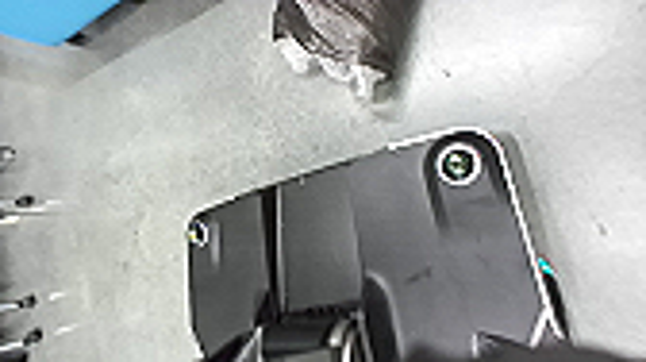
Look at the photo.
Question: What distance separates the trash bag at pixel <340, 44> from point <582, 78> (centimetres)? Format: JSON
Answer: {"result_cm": 46.3}

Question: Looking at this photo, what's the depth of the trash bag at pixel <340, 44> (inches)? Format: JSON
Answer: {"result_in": 28.4}

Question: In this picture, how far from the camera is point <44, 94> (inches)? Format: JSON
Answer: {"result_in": 71.9}

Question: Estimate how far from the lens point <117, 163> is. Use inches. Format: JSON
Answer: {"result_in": 56.9}

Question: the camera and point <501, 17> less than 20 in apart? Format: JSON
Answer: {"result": false}

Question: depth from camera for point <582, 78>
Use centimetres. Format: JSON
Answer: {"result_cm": 64.5}

